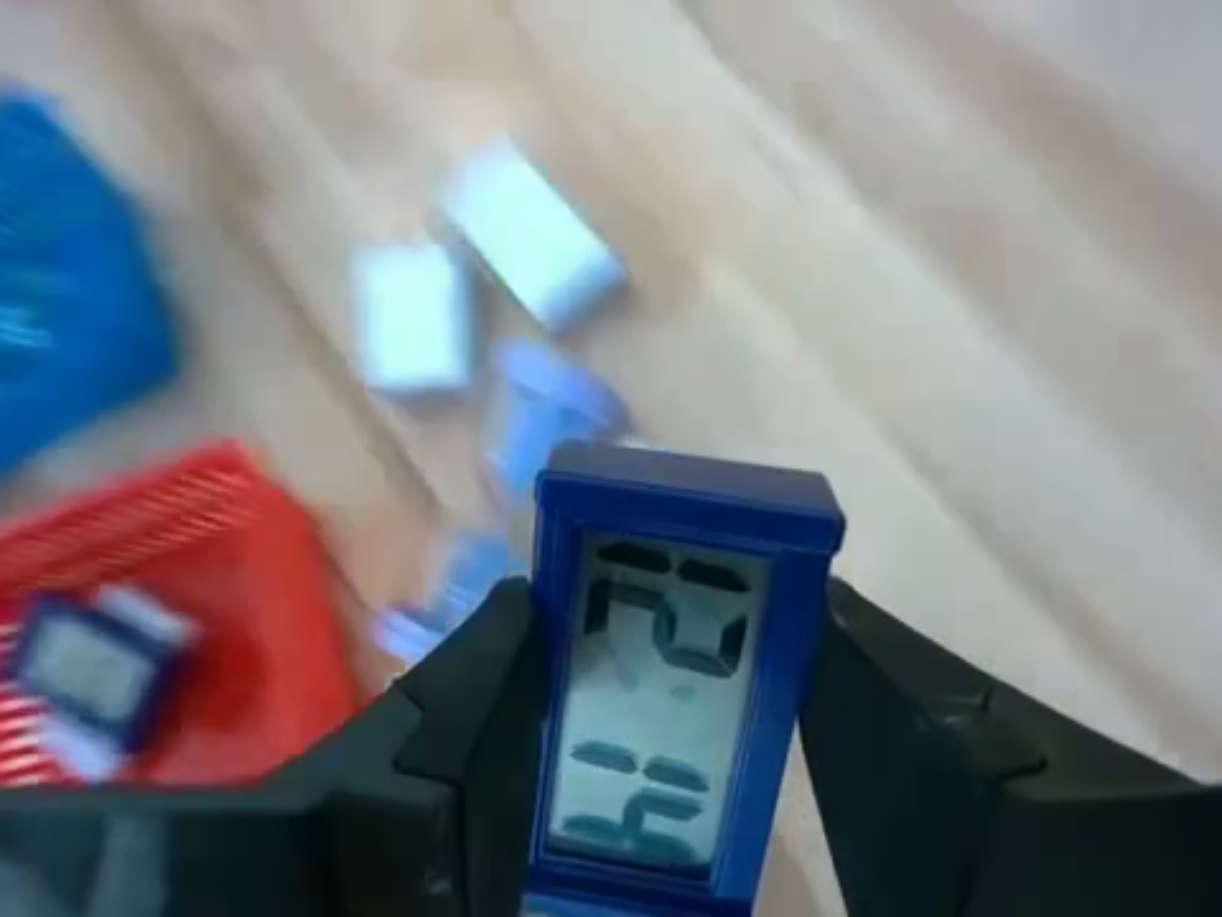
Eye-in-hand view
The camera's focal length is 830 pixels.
Query: Along the camera's depth axis, is the white block near (556, 266) closer or farther than the small blue clock?
Result: farther
Query: is the white block near (556, 266) less than 1.5 cm across
Return a boolean.
Result: false
Query: The red tray near (194, 533) is where the white block near (556, 266) has to end up. Which way does it move, left or right?
Result: left
Query: Does the white block near (556, 266) need to move down or up in the image so that it reaches the small blue clock?
Result: down
Query: Across the image, toward the red tray near (194, 533), which way does the small blue clock need to go? Left or right?
Result: left
Query: In the wrist camera image, which vertical direction is the red tray near (194, 533) from the white block near (556, 266)? Reply with down or up.
Result: down
